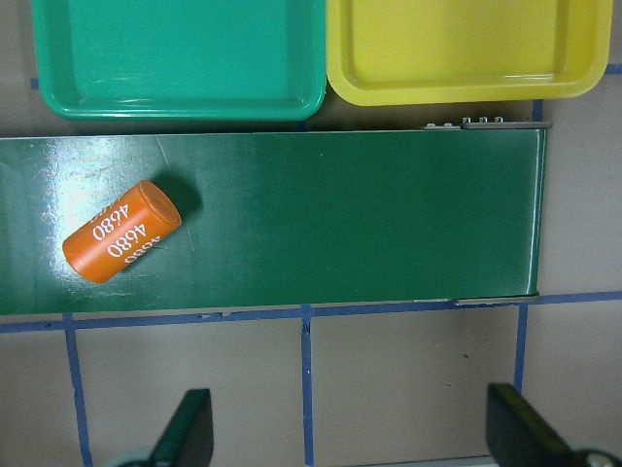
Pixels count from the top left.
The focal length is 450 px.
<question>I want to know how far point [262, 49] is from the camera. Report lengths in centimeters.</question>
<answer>41.5 cm</answer>
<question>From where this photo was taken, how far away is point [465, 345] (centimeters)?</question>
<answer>49.2 cm</answer>
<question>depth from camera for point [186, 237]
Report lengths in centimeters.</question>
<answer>38.3 cm</answer>
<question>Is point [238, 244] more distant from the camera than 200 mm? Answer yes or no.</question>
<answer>Yes</answer>
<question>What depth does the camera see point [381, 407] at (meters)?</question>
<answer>0.500 m</answer>
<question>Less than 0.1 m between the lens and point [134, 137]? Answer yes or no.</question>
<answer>No</answer>
